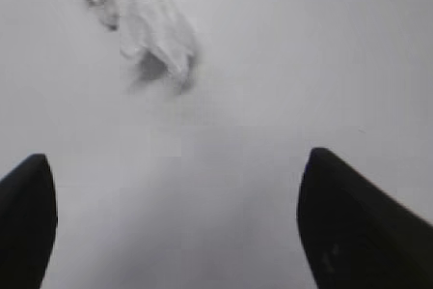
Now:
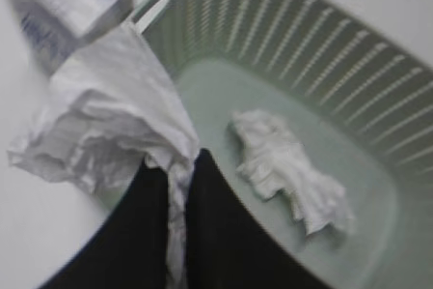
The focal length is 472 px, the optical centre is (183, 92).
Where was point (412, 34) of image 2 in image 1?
out of view
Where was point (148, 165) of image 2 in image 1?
on the gripper
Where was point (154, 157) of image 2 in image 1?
moved
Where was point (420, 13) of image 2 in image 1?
out of view
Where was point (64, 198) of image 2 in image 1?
out of view
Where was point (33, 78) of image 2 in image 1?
out of view
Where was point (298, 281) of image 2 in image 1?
on the gripper
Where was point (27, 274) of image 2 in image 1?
out of view
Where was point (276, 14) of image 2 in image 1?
out of view
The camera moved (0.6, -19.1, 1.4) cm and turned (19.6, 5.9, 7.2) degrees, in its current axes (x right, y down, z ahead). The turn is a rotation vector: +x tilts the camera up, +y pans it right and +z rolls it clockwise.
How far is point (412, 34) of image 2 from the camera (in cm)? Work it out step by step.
Match in image 1: out of view, so can't triangulate
Depth by eye: about 36.4 cm
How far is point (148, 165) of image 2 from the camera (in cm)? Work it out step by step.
Match in image 1: it moves with the camera, so can't triangulate
Depth by eye: about 10.9 cm
